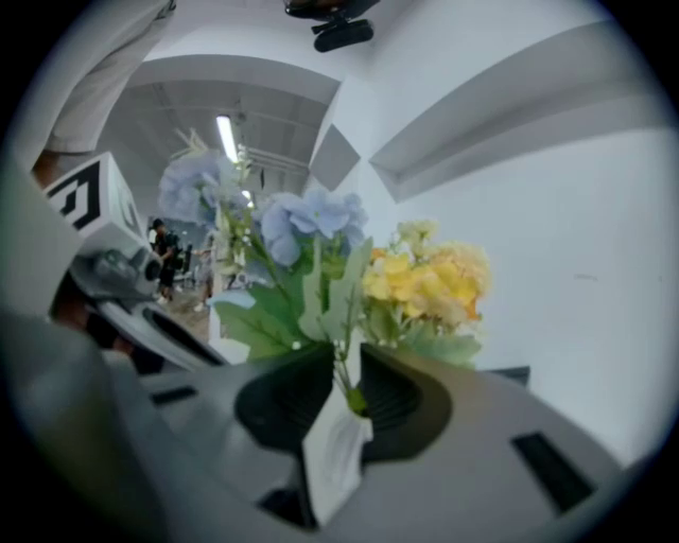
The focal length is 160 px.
**Question:** Pixel (435, 347) vs pixel (411, 163): is the first one farther from the camera? Yes or no?
**Answer:** no

**Question:** between pixel (330, 151) and pixel (294, 149) which is further from camera
Answer in a sentence.
**Answer:** My answer is pixel (294, 149).

**Question:** What's the camera depth reading for pixel (400, 144)? A rough figure will do. Tell me briefly.
**Answer:** About 19 inches from the camera.

**Question:** Guess how far pixel (417, 204) is from the lens. A rough figure will do. Tell me briefly.
**Answer:** Maybe 21 inches.

**Question:** how far is pixel (369, 158) from pixel (400, 144) in real life
A rough figure will do. Tell me briefly.
**Answer:** Roughly 6 inches in a straight line.

